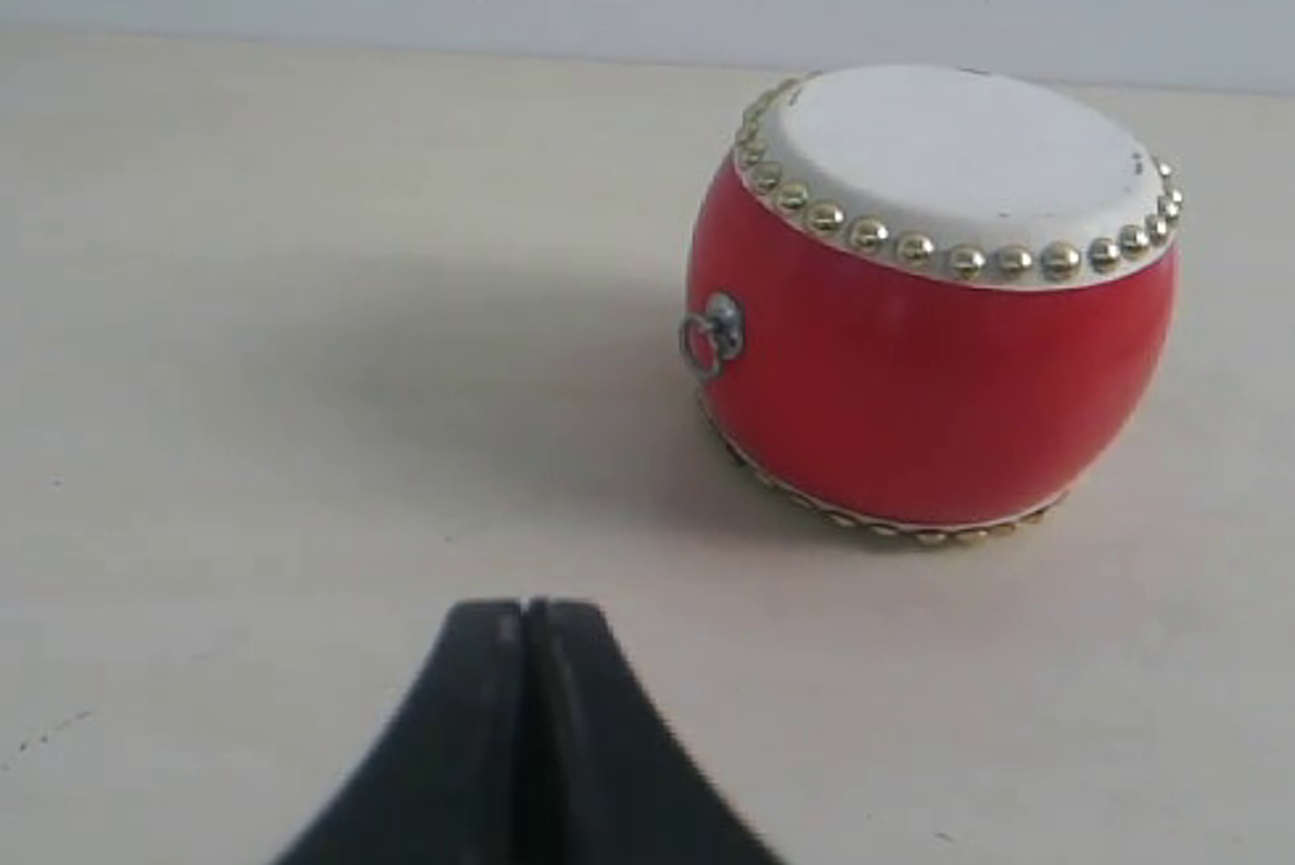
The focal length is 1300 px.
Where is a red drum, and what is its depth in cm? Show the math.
Pixel: (931, 263)
Edges: (694, 243), (1158, 359)
Size in the image = √((1158 − 694)² + (359 − 243)²) = 478 px
Physical size ≈ 13.1 cm
Distance from the camera = focal length × physical size ÷ size in the image = 1300 × 13.1 ÷ 478 = 35.6 cm
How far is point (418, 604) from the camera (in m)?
0.363
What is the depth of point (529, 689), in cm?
9.7
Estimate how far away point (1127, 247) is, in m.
0.341
